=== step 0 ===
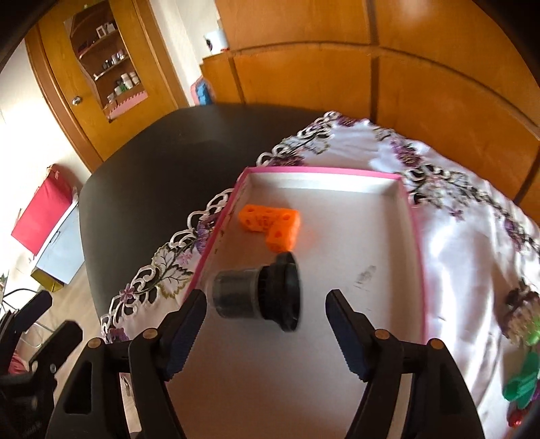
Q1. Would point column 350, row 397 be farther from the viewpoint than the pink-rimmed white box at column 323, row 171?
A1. no

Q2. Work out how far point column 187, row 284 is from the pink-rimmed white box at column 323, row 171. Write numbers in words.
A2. nineteen centimetres

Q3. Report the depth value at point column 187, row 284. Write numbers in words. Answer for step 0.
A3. twenty centimetres

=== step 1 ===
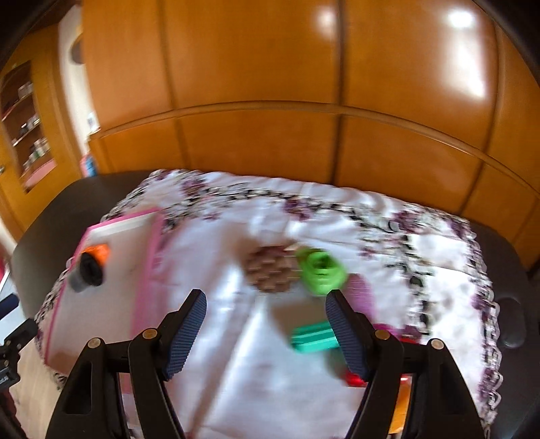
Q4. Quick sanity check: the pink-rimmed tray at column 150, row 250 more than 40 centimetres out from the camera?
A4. no

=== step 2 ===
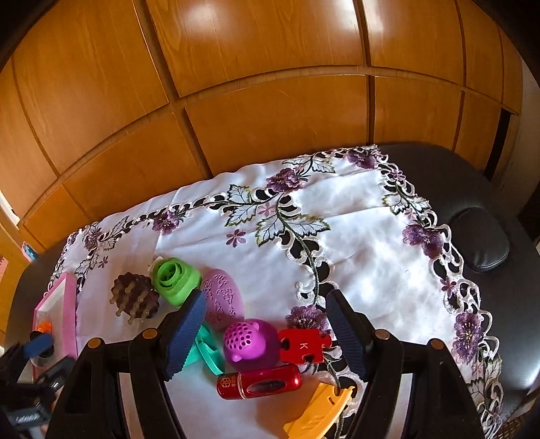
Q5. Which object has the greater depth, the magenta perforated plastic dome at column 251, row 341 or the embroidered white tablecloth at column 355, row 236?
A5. the embroidered white tablecloth

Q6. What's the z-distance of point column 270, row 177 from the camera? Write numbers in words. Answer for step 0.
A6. twenty-four centimetres

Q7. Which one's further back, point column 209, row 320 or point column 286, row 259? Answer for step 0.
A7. point column 209, row 320

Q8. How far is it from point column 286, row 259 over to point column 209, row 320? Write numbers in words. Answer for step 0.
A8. nine centimetres

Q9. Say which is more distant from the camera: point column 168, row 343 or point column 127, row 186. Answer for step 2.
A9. point column 127, row 186

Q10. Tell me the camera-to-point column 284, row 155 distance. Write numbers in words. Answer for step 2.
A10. forty-two centimetres

